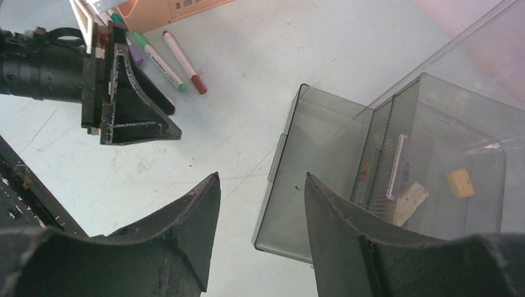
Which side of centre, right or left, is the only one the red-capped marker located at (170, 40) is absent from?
Right.
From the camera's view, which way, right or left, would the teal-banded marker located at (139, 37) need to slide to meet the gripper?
Right.
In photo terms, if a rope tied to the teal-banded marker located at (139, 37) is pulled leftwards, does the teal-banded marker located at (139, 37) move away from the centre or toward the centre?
Away from the centre.
